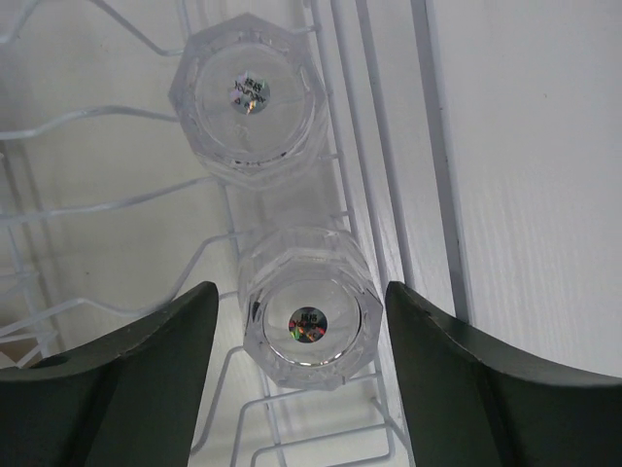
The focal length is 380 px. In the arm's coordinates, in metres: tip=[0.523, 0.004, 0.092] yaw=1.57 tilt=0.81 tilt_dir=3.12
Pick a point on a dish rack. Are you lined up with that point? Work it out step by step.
Dish rack: at (327, 18)
Going straight down, the gripper lands at: (301, 288)
Error right in the picture ≈ 0.014 m
Error up in the picture ≈ 0.133 m
Picture right, in the arm's axes = (cos(yaw), sin(yaw)) = (cos(1.57), sin(1.57)) = (0.001, 1.000)
Picture up, in the arm's axes = (-sin(yaw), cos(yaw)) = (-1.000, 0.001)
Move = error right × picture right + error up × picture up = 0.014 × (0.001, 1.000) + 0.133 × (-1.000, 0.001) = (-0.133, 0.014) m
Target = tip + move = (0.523, 0.004) + (-0.133, 0.014) = (0.390, 0.018) m
Distance to move = √((-0.133)² + 0.014²) = 0.134 m
Lined up (within 0.02 m)? 0.134 ≥ 0.02, so no
